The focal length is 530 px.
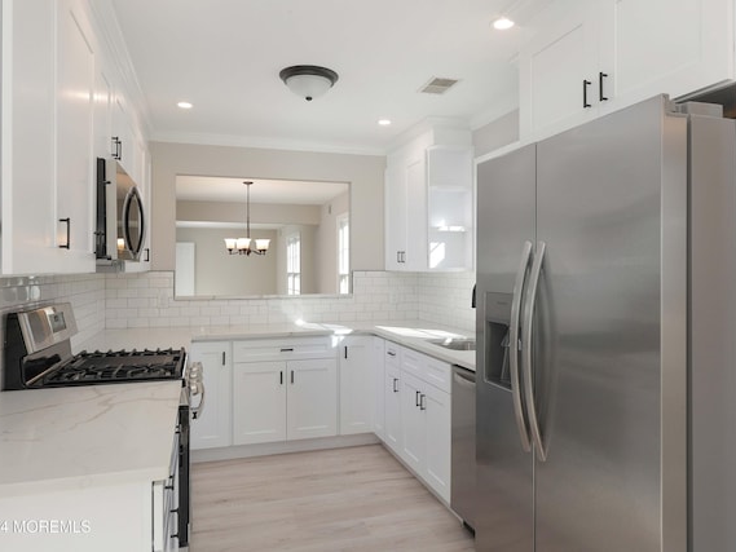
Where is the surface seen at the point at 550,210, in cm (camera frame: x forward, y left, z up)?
(172, -59, 21)

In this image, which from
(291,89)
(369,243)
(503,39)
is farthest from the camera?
(369,243)

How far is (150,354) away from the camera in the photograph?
8.97 feet

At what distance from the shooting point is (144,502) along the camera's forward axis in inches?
49.5

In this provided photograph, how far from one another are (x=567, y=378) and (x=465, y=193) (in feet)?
8.56

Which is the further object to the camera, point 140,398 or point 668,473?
point 140,398

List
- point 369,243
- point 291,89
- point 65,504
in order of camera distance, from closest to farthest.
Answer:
point 65,504 < point 291,89 < point 369,243

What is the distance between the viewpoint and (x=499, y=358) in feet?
6.78

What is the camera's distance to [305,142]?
4586 mm

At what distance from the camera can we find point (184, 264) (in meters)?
7.31

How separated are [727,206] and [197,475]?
3.45m

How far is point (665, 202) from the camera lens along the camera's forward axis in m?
1.32

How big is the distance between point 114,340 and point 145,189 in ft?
3.66

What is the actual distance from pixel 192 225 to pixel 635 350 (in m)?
6.86

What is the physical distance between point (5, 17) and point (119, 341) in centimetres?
263

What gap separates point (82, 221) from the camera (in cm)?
182

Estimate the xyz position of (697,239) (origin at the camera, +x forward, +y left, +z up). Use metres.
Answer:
(1.35, -0.84, 0.09)

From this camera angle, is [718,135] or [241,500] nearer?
[718,135]

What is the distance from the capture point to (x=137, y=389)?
1989 millimetres

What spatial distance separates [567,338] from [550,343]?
0.07 m

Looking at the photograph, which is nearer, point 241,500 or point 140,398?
point 140,398

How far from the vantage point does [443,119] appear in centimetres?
389

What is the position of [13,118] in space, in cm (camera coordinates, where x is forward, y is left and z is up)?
(119, 78, 35)
